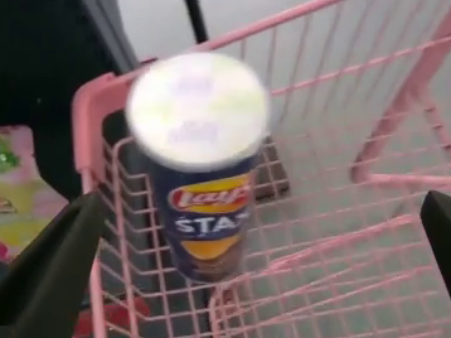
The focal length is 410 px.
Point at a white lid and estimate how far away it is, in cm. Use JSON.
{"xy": [198, 101], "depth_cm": 20.3}
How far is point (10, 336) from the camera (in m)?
0.07
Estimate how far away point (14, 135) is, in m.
0.36
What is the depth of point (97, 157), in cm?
31.6
